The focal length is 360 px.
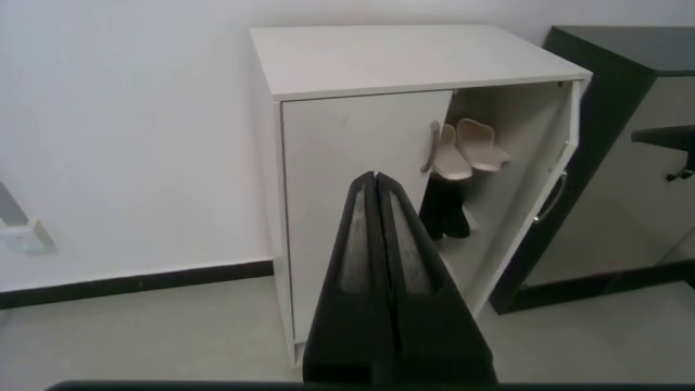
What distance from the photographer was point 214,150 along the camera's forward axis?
0.693m

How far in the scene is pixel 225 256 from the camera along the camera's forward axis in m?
0.896

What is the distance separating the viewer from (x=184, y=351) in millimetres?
758

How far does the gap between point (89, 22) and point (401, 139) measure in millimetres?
501

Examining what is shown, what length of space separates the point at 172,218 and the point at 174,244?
0.287 feet

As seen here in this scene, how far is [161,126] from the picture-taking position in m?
0.648

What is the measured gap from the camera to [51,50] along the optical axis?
1.796 feet

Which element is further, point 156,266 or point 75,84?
point 156,266

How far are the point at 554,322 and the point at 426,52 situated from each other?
78.6 cm

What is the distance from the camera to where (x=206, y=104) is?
0.633m

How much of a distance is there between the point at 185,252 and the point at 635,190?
97.2 cm

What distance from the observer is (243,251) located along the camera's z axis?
0.893m

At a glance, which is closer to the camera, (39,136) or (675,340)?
(39,136)

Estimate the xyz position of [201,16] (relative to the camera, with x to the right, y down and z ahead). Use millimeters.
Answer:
(-222, -279, 543)

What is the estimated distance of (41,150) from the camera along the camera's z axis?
2.110ft

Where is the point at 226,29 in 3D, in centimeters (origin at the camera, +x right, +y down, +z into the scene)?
(-18.8, -26.7, 55.8)

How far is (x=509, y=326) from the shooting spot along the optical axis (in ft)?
2.888

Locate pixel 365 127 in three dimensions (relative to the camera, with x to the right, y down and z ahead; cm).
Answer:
(2.2, -8.0, 40.0)

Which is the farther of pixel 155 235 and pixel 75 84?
pixel 155 235

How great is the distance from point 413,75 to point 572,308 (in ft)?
2.670

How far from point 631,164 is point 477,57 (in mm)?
370
